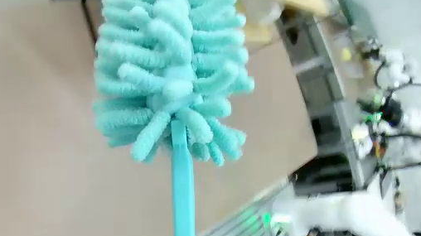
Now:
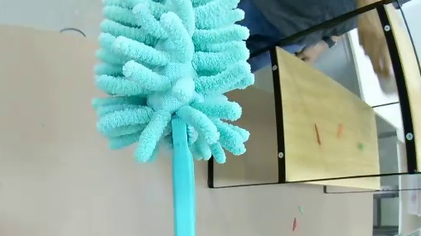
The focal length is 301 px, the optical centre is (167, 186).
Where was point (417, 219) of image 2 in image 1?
[360, 82]
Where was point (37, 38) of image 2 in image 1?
out of view
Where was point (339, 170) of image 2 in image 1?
hidden
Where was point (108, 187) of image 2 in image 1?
[22, 106]
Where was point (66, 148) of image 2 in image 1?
out of view
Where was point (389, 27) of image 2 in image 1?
out of view
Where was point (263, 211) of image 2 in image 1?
hidden
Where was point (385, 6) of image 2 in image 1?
out of view
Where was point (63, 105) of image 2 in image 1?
out of view
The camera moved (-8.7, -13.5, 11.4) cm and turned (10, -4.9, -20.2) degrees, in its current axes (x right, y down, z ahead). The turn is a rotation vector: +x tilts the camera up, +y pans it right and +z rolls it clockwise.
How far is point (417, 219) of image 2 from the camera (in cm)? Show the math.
In image 1: (360, 82)
Lens distortion: too large to triangulate
Depth by eye ~ 170.6 cm
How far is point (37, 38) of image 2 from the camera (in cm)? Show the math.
In image 1: out of view, so can't triangulate
Depth by eye ~ 36.9 cm
